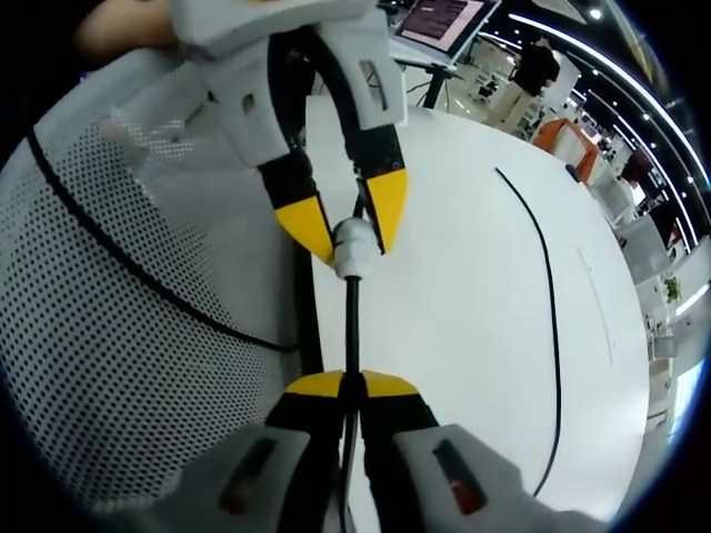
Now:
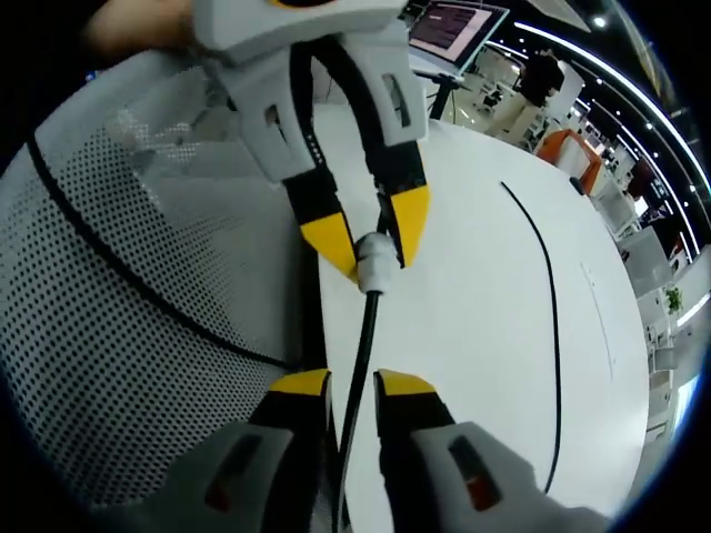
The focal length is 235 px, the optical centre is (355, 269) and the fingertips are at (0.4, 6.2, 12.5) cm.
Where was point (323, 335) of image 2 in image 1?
[317, 321]
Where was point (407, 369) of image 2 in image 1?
[390, 367]
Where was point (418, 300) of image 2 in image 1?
[402, 287]
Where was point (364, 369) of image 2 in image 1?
[355, 360]
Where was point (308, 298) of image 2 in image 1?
[296, 285]
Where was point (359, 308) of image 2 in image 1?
[345, 294]
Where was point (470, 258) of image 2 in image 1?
[462, 244]
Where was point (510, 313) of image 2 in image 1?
[505, 299]
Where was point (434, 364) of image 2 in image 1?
[422, 352]
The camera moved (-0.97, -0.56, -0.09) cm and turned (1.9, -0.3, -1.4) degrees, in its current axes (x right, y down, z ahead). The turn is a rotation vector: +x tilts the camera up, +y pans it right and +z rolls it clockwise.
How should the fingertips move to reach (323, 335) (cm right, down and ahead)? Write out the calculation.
Same point in image 1: (317, 321)
Lens distortion: too large to triangulate
Estimated depth: about 20.6 cm
Right of the camera: about -2.9 cm
Down from the camera: about 6.1 cm
Offset = (right, down, depth) - fingertips = (-2.9, 6.1, 20.6) - (0.4, 6.2, 12.5) = (-3.3, -0.1, 8.1) cm
If I closed now, would that point be between the fingertips? no
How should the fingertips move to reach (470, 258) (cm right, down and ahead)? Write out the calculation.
Same point in image 1: (462, 244)
Lens distortion: small
Corrected for the turn = (462, 244) rotated by (-1.9, 0.3, 1.4) degrees = (464, 254)
Disparity in x = 464 - 470 = -6 px, too small to triangulate
Estimated depth: about 28.1 cm
Right of the camera: about 15.0 cm
Down from the camera: about -1.4 cm
Offset = (right, down, depth) - fingertips = (15.0, -1.4, 28.1) - (0.4, 6.2, 12.5) = (14.6, -7.6, 15.6) cm
If I closed now, would that point be between the fingertips? no
